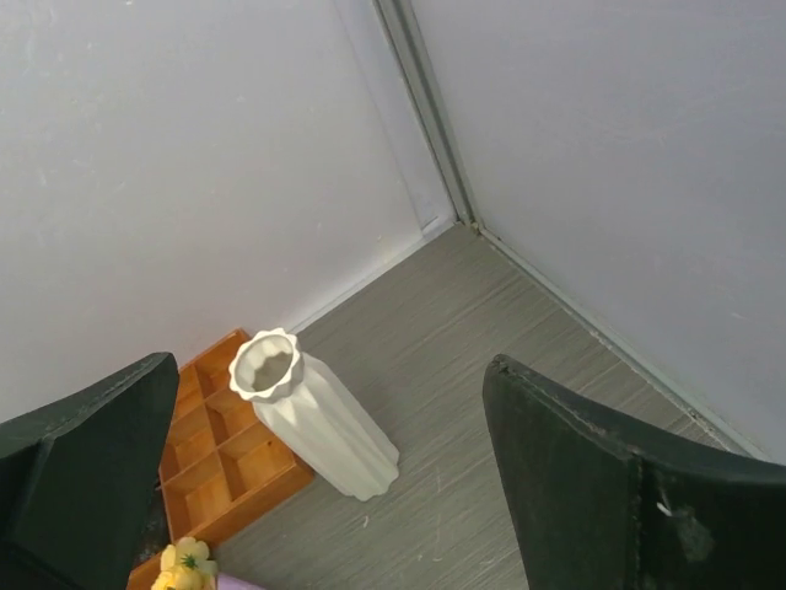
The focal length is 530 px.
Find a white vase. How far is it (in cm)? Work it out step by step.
Pixel: (311, 412)
Edges: (287, 444), (344, 387)
Size in the image = √((344 - 287)² + (444 - 387)²) = 81 px
Actual size ≈ 7.2 cm
Distance = focal length · actual size / size in the image = 530 · 7.2 / 81 = 47.1 cm
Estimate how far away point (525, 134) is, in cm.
52.9
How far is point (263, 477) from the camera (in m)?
0.67
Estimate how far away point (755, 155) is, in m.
0.31
